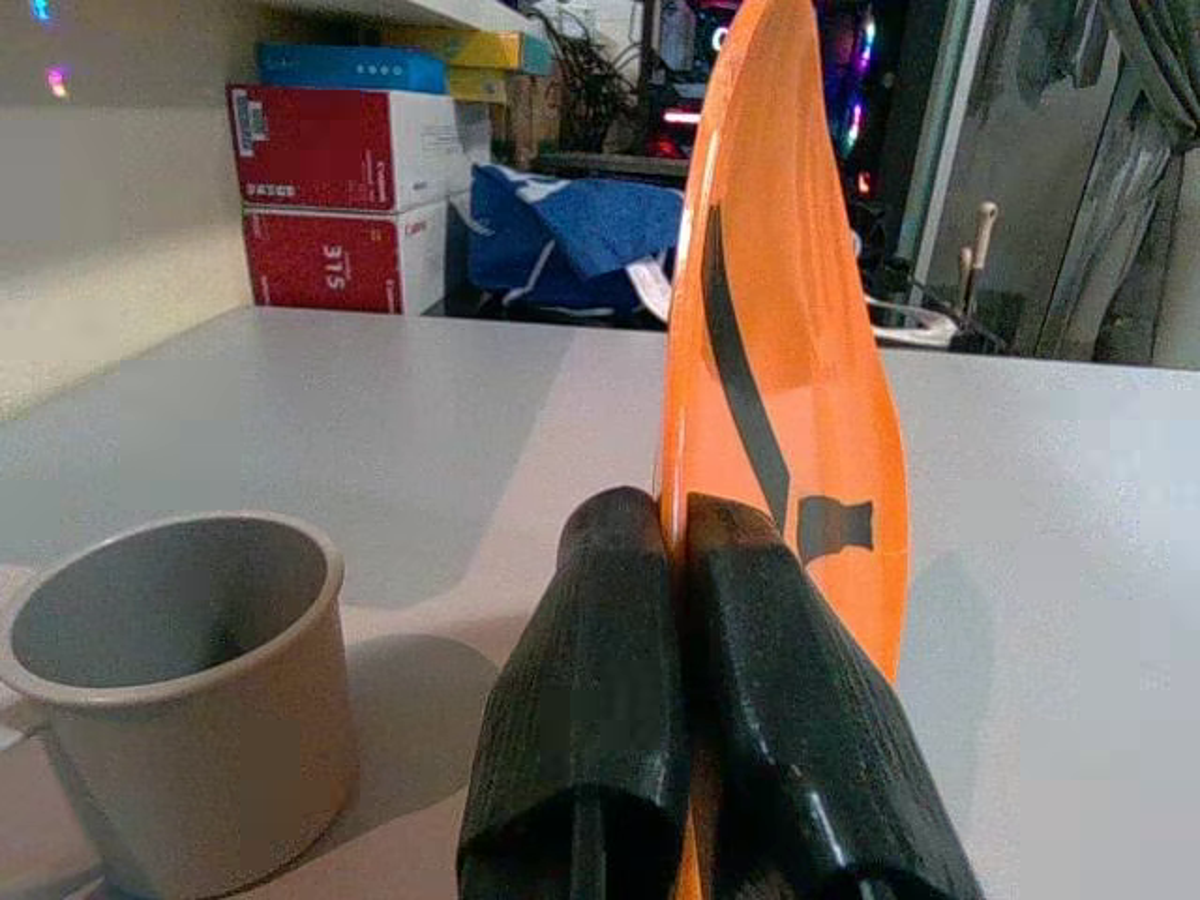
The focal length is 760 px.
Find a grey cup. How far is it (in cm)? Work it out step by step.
Pixel: (179, 696)
Endpoints: (39, 719), (348, 696)
Size in the image = sqrt((348 - 39)^2 + (719 - 696)^2) = 310 px
True size ≈ 7.6 cm
Distance = focal length * true size / size in the image = 760 * 7.6 / 310 = 18.6 cm
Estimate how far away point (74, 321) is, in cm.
54.2
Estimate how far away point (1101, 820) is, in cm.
24.5
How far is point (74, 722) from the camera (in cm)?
17.0
